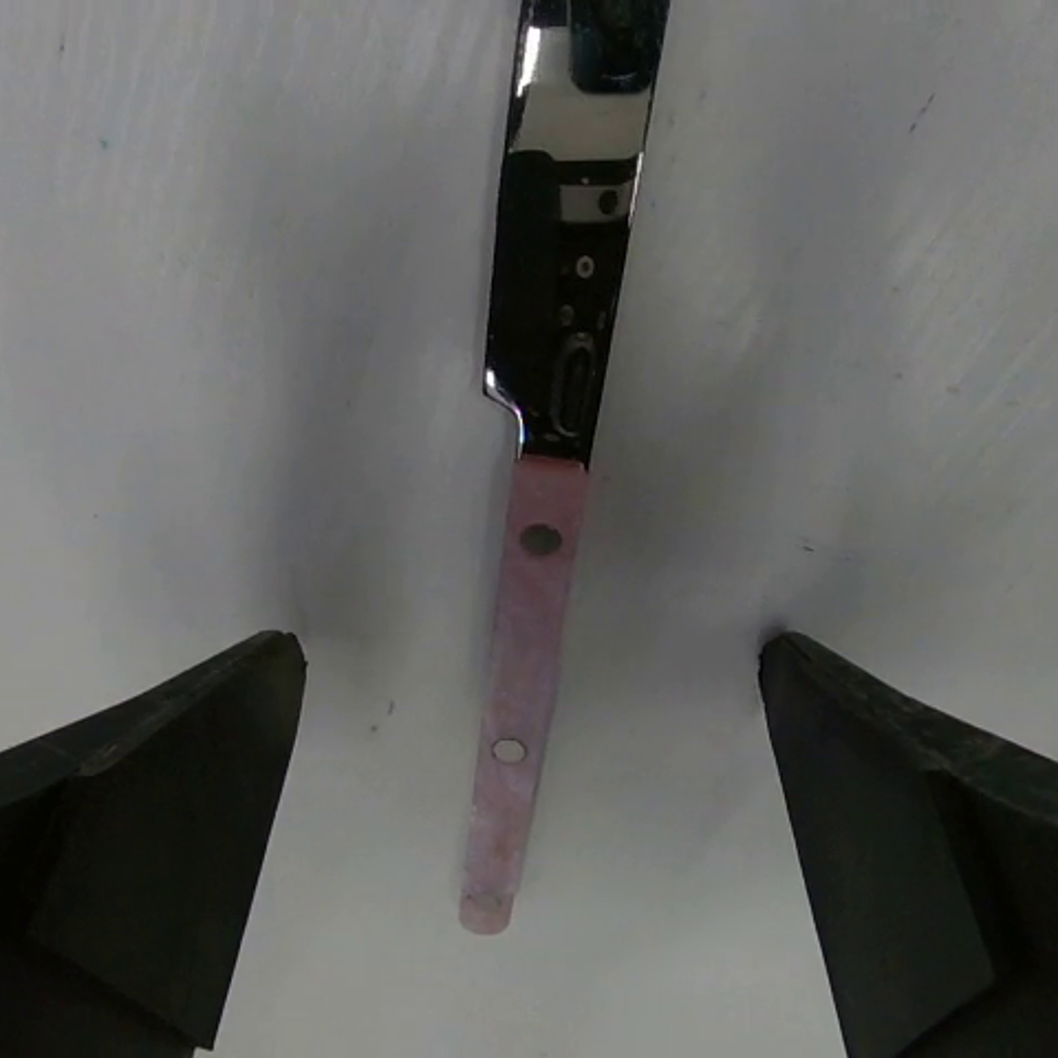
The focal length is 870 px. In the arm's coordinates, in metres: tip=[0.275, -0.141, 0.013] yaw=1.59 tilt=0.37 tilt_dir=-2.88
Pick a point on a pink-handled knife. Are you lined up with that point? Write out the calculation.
Pink-handled knife: at (589, 54)
Spot straight below the gripper: (530, 635)
Offset right in the image ≈ 0.010 m
Offset up in the image ≈ 0.088 m
Image right, in the arm's axes = (cos(yaw), sin(yaw)) = (cos(1.59), sin(1.59)) = (-0.019, 1.000)
Image up, in the arm's axes = (-sin(yaw), cos(yaw)) = (-1.000, -0.019)
Move = offset right · image right + offset up · image up = 0.010 · (-0.019, 1.000) + 0.088 · (-1.000, -0.019) = (-0.088, 0.008) m
Target = tip + move = (0.275, -0.141) + (-0.088, 0.008) = (0.187, -0.133) m
Length of the move = √((-0.088)² + 0.008²) = 0.088 m
Lined up (within 0.02 m)? 0.088 ≥ 0.02, so no
